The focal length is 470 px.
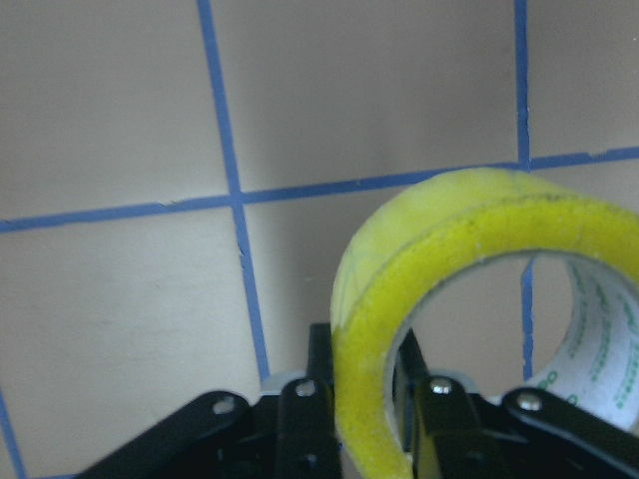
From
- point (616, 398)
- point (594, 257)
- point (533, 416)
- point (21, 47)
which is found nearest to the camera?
point (533, 416)

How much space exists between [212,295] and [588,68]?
359 millimetres

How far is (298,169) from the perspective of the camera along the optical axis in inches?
14.90

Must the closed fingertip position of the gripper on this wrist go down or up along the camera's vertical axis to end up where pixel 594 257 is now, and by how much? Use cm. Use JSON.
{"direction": "up", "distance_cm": 3.3}

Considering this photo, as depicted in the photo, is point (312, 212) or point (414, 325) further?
point (414, 325)

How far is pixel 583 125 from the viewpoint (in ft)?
1.248

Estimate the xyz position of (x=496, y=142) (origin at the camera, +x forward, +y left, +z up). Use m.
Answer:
(0.381, -0.138, 0.078)

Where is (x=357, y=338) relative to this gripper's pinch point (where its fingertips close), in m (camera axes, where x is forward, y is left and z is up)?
(-0.030, 0.003, 0.011)

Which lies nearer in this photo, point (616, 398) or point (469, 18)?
point (616, 398)

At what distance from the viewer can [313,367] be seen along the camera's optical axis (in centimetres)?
12.4

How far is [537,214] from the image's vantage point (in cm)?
11.9

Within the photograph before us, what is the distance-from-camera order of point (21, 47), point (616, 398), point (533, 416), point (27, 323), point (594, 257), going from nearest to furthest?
point (533, 416)
point (594, 257)
point (616, 398)
point (21, 47)
point (27, 323)

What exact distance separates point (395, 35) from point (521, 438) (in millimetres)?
327

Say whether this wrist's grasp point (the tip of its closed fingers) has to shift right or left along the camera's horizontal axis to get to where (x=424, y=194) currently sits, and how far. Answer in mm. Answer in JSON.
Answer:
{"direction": "right", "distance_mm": 20}

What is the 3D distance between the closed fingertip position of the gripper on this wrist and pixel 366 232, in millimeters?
41

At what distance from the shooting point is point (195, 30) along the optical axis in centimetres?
35.2

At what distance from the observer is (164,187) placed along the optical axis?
0.377 m

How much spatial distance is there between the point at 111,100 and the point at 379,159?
0.705 ft

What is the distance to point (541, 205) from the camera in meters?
0.120

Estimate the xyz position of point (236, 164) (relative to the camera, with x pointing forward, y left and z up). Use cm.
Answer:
(37.6, 7.4, 5.9)

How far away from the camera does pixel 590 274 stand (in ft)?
0.520

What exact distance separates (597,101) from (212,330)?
373 millimetres

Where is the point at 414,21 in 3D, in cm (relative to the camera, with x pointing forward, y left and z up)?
(35.8, -6.7, 16.6)

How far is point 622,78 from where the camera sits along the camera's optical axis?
1.225 feet

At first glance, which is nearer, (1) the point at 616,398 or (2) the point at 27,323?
(1) the point at 616,398

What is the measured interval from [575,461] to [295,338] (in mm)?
333

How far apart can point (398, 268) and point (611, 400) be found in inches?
4.13
